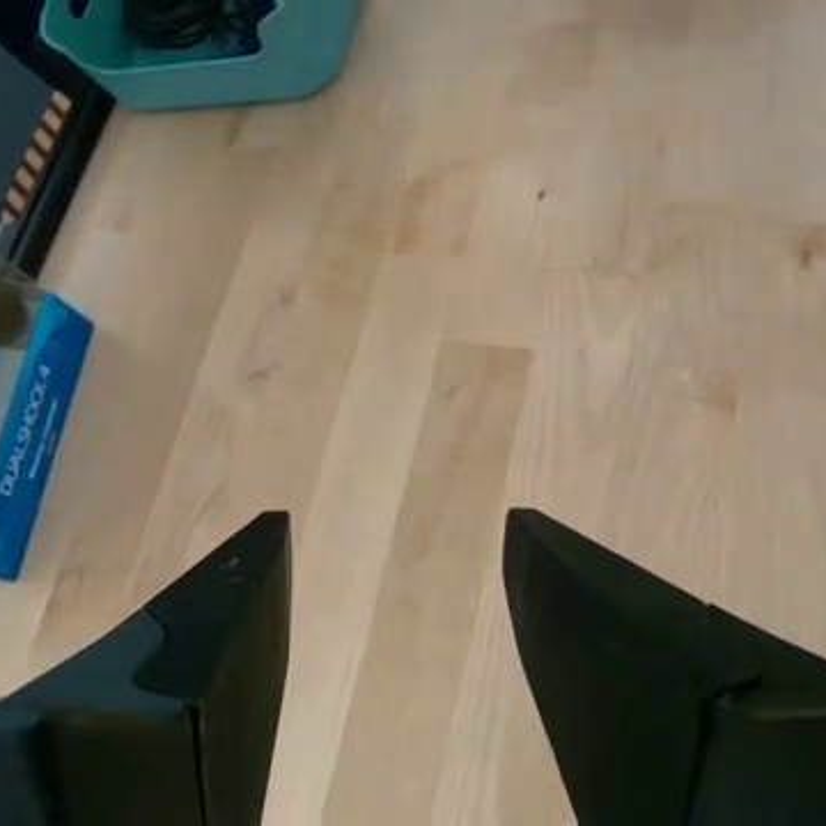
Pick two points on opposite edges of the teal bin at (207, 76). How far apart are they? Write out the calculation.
True size ≈ 18.9 cm
Edges: (65, 55), (345, 55)
Size in the image = 345 − 65 = 280 px
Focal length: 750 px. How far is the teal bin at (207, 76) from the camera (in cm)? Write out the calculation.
Depth = focal length × true size / size in the image = 750 × 18.9 / 280 = 50.6 cm
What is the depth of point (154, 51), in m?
0.536
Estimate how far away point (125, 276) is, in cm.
48.8
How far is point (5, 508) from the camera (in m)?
0.418
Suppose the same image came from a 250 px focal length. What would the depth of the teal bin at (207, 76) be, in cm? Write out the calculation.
Depth = focal length × true size / size in the image = 250 × 18.9 / 280 = 16.9 cm
